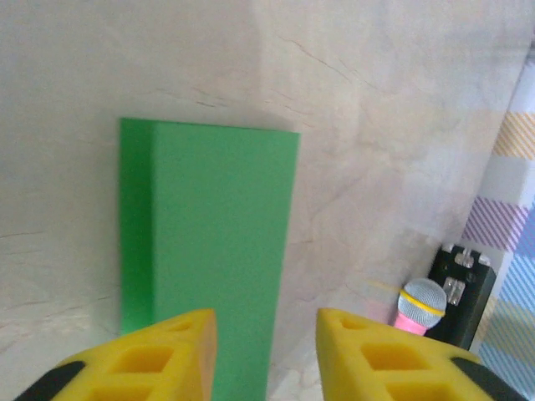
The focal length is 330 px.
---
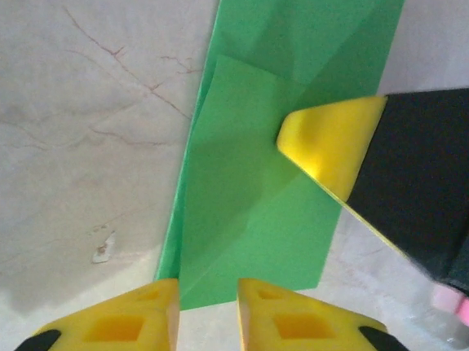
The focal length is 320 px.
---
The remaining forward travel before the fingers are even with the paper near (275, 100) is 2.2 in.
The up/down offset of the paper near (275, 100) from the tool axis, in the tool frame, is 1.7 in up.
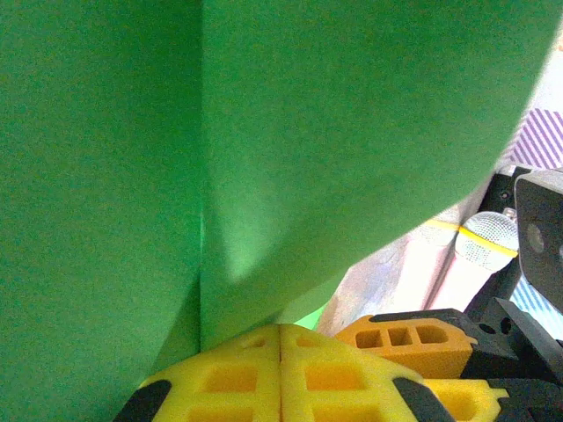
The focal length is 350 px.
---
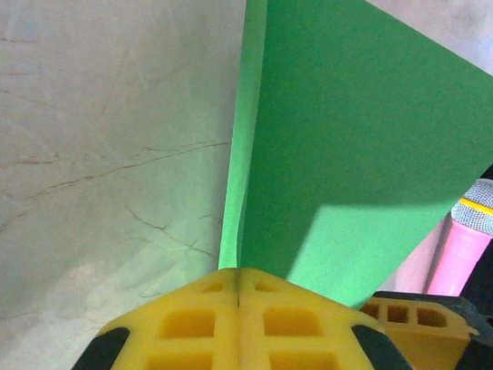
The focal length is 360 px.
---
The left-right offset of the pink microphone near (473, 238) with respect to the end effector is 9.0 in to the right.
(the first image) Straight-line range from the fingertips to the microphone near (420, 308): 13.6 in.
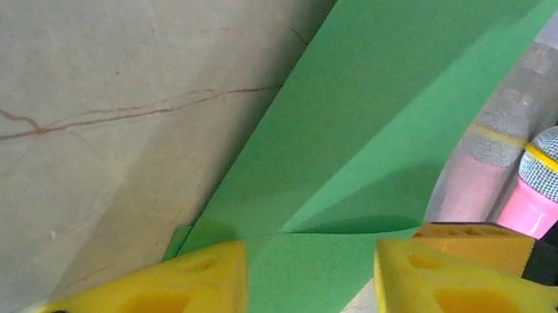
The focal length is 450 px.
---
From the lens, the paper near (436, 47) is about 4.3 in away.
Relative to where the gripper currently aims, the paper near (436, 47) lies 1.2 in to the right and 1.4 in up.
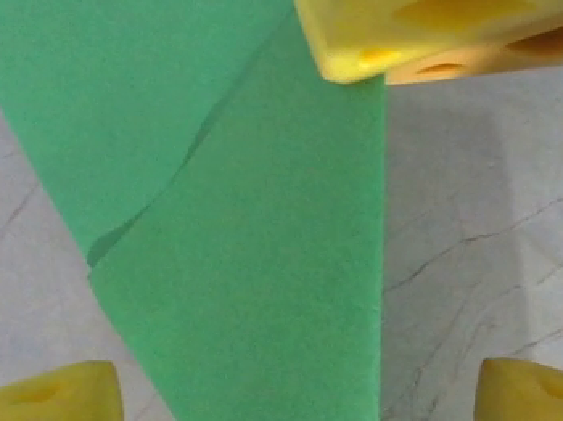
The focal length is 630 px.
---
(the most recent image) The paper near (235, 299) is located 1.2 in from the end effector's fingertips.
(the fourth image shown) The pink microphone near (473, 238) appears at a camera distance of 13.3 in.
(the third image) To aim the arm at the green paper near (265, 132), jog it 0.1 in to the left and 2.3 in up.
